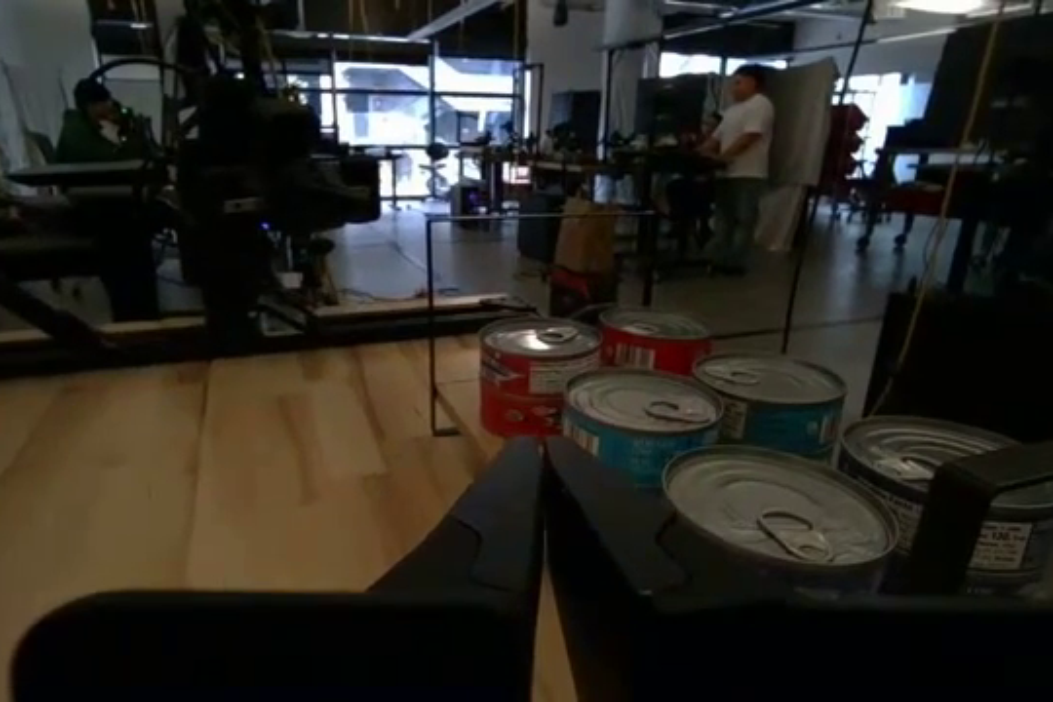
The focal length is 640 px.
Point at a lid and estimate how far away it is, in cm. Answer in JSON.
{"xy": [775, 504], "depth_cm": 24.7}
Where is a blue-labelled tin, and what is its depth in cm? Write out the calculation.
Pixel: (782, 396)
Endpoints: (715, 391), (841, 415)
Size in pixels = √((841 − 715)² + (415 − 391)²) = 128 px
Actual size ≈ 6.9 cm
Distance = focal length × actual size ÷ size in pixels = 640 × 6.9 ÷ 128 = 34.5 cm
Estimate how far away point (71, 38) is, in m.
4.436
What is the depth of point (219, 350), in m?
0.718
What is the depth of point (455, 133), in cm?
495.8
